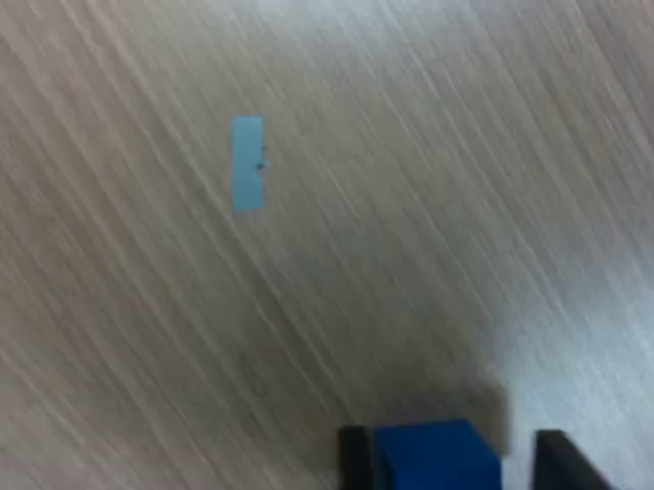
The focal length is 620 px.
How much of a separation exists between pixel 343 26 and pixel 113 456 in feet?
0.406

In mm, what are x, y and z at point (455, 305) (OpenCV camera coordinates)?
(34, 16, 166)

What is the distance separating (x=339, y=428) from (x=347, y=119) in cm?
8.1

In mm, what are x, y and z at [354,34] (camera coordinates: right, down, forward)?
(7, -53, 156)

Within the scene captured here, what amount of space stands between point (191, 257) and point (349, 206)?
0.139 ft

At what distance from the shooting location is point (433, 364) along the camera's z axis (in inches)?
6.59

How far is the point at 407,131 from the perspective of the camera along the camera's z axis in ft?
0.525

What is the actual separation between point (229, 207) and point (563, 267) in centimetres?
9.0

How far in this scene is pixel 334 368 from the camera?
0.165 metres

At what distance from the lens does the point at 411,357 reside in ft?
0.546

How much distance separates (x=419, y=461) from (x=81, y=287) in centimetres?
9.3

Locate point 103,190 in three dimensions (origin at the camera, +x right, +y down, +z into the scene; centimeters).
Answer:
(-5.5, -1.4, 15.4)

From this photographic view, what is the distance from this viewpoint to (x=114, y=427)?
0.528 ft

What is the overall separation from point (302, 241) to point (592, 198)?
0.254 feet

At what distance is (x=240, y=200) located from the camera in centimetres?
15.8

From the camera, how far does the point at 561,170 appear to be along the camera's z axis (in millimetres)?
165

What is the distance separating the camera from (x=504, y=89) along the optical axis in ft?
0.529

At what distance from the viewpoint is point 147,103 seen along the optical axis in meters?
0.153
